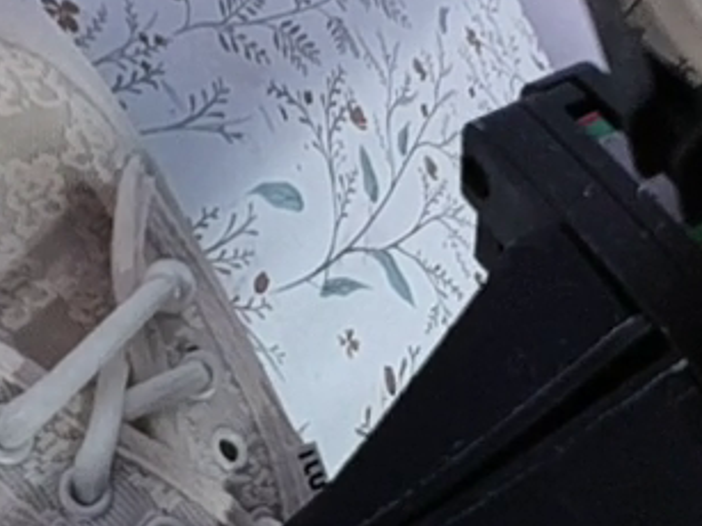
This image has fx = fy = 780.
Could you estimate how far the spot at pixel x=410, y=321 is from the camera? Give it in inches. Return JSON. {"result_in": 12.0}
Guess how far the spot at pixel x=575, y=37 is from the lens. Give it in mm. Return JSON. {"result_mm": 615}
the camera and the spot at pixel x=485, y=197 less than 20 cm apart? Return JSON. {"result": true}
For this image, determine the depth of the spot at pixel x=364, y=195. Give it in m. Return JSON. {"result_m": 0.303}
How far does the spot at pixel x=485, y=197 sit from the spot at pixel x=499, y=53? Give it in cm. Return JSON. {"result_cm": 39.6}
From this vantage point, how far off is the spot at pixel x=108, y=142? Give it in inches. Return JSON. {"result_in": 5.4}
